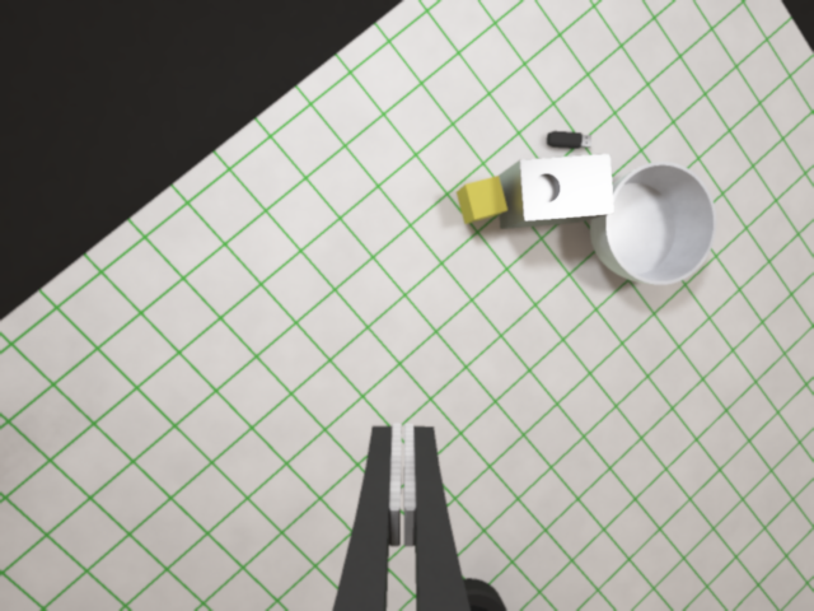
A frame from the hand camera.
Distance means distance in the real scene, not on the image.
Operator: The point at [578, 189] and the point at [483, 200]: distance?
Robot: 3 inches
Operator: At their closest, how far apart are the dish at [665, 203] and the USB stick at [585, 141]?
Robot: 2 inches
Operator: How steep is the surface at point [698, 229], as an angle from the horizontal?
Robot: 81°
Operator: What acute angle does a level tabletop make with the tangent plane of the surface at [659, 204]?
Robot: 1°
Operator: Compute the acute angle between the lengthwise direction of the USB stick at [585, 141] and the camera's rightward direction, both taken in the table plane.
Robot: 1°
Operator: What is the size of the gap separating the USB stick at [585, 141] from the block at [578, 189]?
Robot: 1 inch
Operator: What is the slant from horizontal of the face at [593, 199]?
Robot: 0°
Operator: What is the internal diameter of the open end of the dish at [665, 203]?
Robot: 5 inches
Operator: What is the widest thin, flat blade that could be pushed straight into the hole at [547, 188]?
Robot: 1 inch
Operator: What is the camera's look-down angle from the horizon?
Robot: 81°
